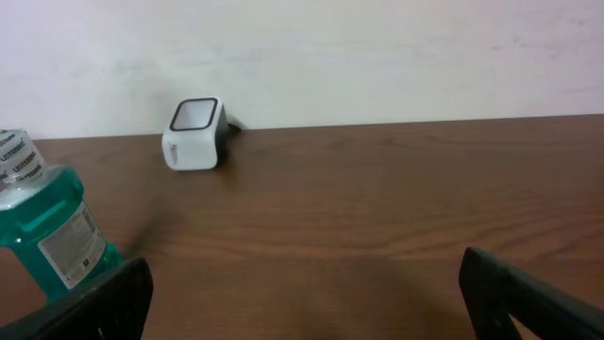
Q1. fingertips to the bottle at pixel (x=64, y=229), forward component along the tool axis only? A rough figure will do.
A1. 14 cm

Q2. The gripper must shift which way to line up with the bottle at pixel (x=64, y=229), left or right?
A2. Left

